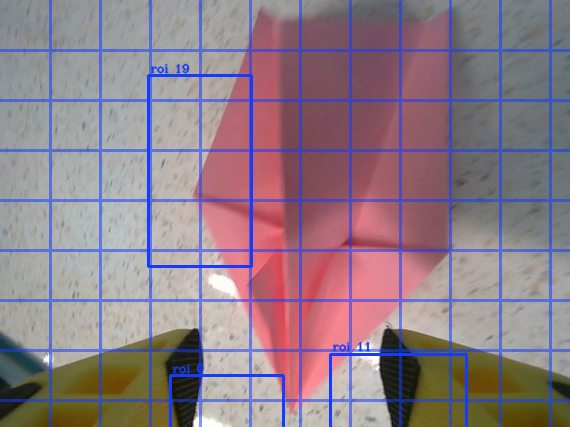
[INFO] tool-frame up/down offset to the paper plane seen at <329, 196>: up by 10 mm
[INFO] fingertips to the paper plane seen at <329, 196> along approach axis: 79 mm
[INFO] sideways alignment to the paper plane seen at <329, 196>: right by 18 mm
